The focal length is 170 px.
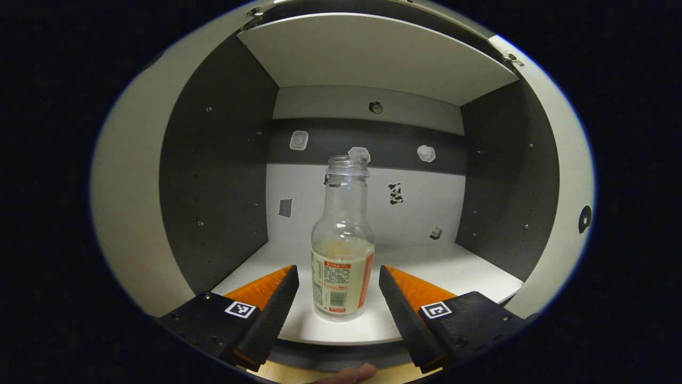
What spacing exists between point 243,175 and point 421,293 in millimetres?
298

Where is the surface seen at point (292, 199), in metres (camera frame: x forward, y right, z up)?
(0.356, -0.104, -0.011)

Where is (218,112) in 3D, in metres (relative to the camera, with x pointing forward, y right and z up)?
(0.154, -0.160, 0.122)

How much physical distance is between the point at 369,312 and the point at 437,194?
0.322 m

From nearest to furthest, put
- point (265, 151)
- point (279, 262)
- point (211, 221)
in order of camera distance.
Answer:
point (211, 221) < point (279, 262) < point (265, 151)

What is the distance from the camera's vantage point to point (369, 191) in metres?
0.361

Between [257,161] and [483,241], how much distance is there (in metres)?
0.512

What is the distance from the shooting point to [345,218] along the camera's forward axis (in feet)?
0.472

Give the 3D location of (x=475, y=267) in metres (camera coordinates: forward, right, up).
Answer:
(0.233, 0.269, -0.166)

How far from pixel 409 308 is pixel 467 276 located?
250 millimetres

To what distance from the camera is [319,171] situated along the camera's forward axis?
0.351 meters

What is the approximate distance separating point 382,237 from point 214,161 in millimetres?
367

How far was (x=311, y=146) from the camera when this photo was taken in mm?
345

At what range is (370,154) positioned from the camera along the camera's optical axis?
0.348m

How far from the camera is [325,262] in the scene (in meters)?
0.134

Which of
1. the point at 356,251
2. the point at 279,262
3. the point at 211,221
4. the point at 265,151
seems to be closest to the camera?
the point at 356,251

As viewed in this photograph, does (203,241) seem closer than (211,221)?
Yes

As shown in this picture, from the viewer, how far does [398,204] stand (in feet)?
1.194

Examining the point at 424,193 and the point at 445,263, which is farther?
the point at 424,193

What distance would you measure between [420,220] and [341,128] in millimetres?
298

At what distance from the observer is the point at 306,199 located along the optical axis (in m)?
0.357

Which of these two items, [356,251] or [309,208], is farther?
[309,208]

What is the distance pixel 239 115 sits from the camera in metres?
0.206
